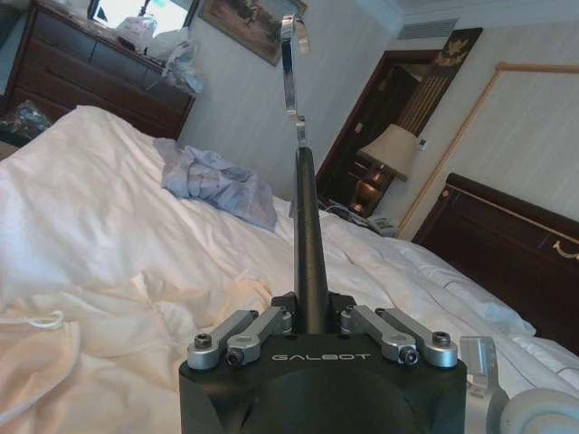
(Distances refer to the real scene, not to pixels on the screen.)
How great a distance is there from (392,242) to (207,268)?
5.042 feet

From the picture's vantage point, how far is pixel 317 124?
12.034ft

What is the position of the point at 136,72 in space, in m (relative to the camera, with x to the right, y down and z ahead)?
(-1.119, -1.083, 2.554)

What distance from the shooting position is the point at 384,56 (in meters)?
3.547

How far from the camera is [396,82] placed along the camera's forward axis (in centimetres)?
358.7

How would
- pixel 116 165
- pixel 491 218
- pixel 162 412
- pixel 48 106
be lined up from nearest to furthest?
pixel 162 412 → pixel 116 165 → pixel 491 218 → pixel 48 106

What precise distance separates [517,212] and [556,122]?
0.554 meters

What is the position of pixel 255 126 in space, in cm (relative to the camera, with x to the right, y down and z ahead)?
(-34.6, -93.5, 345.2)

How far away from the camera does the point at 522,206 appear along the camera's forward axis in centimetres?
190.6

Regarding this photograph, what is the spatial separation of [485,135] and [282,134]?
1881 mm

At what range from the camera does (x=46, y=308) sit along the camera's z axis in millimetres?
400

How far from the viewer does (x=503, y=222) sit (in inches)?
77.28

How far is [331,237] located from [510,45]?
1987mm

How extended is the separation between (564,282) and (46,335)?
6.538 feet

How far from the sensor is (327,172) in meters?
3.784

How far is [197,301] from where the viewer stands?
1.773ft

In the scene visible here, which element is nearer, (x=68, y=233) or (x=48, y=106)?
(x=68, y=233)

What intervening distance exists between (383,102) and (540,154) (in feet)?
6.334

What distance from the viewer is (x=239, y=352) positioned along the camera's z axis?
0.389ft

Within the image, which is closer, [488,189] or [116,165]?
[116,165]

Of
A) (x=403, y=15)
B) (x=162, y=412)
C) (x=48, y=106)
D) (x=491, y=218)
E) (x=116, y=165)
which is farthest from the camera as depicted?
(x=403, y=15)

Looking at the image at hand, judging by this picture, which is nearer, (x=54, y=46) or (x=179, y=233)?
(x=179, y=233)

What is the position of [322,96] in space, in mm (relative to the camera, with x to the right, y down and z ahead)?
(312, -1268, 3570)
